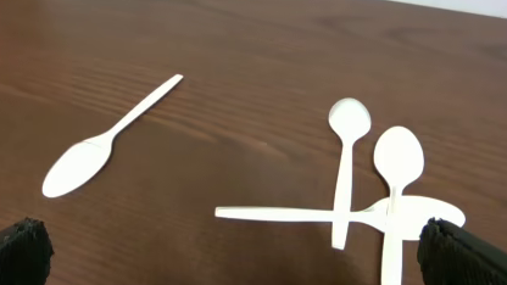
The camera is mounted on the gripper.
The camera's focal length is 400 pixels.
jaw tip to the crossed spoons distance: 25.9 cm
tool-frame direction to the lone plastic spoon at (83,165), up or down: down
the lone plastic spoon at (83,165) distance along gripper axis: 18.2 cm
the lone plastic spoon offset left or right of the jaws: 11.4 cm left
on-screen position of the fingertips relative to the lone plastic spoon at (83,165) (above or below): below
